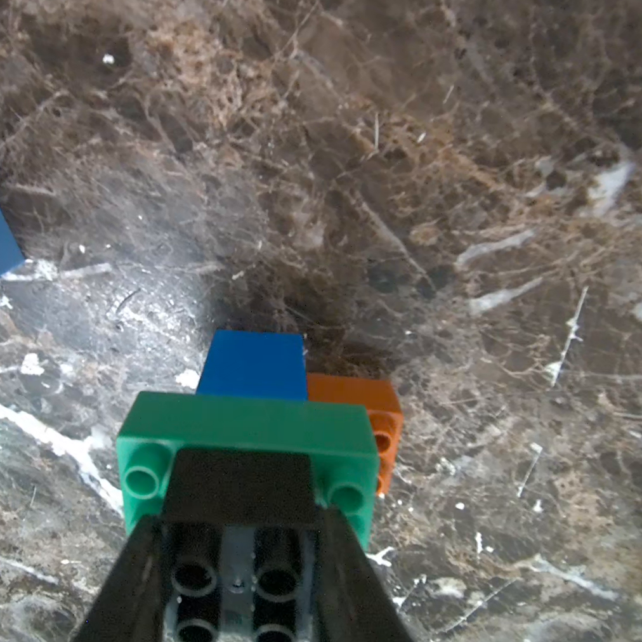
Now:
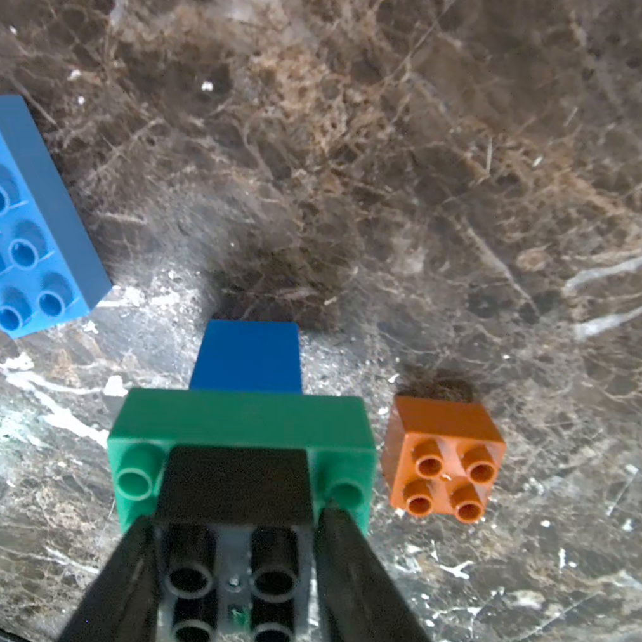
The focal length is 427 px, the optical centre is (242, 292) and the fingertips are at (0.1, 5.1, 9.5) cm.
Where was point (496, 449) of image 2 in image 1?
[405, 428]
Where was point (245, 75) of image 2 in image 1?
[144, 49]
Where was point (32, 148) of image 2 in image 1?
out of view
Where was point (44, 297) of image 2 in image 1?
out of view
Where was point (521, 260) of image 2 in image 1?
[414, 235]
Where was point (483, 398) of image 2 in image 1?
[389, 374]
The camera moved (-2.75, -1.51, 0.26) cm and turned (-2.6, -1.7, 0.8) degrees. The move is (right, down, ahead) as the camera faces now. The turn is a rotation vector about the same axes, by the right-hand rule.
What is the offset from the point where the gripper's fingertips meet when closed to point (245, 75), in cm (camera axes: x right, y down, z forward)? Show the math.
Same point in image 1: (144, 49)
Lens distortion: small
With the camera's turn undone = (144, 49) rotated by (2.6, 1.7, -0.8) degrees = (151, 26)
Parallax in x = 151 − 245 = -94 px
Pixels from centre = 151 − 242 = -91 px
Depth = (focal length × move right − pixels from centre × move ahead) / parallax = (427 × (-2.75) − (-91) × 0.26) / (-94) = (-1174.25 − (-23.66)) / (-94) = -1150.59 / (-94) = 12.2 cm
Right of the camera ≈ 0.1 cm
Down from the camera ≈ -5.8 cm
Offset = (right, down, depth) − fingertips = (0.1, -5.8, 12.2) − (0.1, 5.1, 9.5) = (0.0, -10.9, 2.7) cm
Between the fingers? no
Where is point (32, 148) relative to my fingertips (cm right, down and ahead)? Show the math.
Same point in image 1: out of view, so can't triangulate
Depth ≈ 13.0 cm
Right of the camera ≈ -6.4 cm
Down from the camera ≈ -4.1 cm
Offset = (right, down, depth) − fingertips = (-6.4, -4.1, 13.0) − (0.1, 5.1, 9.5) = (-6.5, -9.2, 3.5) cm
Between the fingers? no
